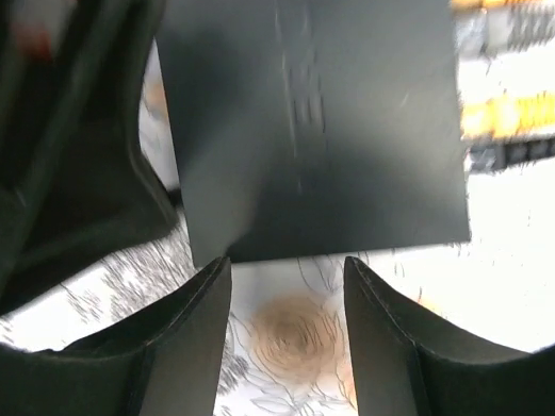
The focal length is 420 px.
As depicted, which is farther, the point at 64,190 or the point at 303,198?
the point at 303,198

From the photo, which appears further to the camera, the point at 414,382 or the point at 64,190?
the point at 64,190

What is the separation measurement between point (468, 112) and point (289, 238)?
0.270 ft

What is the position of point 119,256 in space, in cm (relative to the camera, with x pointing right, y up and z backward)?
(-7.1, -2.2, -18.9)

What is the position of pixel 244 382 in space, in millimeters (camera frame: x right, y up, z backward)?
(-15, -79, -187)

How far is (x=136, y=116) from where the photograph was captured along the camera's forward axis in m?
0.093

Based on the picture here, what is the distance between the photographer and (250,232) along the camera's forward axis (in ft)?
0.492

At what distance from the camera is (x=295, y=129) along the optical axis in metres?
0.142

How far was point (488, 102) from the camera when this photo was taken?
15.4cm

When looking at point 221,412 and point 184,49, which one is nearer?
point 184,49

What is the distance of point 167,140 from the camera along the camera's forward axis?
0.583 feet

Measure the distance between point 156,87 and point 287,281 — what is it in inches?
3.84

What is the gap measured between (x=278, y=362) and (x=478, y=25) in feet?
0.516

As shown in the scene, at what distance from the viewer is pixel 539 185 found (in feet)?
0.508

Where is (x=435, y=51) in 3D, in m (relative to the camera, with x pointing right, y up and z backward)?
(0.050, 0.049, -0.131)

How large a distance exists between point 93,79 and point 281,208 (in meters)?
0.083

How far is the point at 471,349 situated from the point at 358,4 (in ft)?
0.356

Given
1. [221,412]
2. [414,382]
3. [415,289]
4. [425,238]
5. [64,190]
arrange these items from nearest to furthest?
1. [414,382]
2. [64,190]
3. [425,238]
4. [415,289]
5. [221,412]

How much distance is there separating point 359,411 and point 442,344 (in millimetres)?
55

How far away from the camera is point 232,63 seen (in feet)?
0.468

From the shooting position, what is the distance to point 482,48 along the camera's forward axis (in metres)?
0.152

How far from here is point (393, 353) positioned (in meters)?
0.077

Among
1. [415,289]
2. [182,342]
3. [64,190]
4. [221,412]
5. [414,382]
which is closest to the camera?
[414,382]
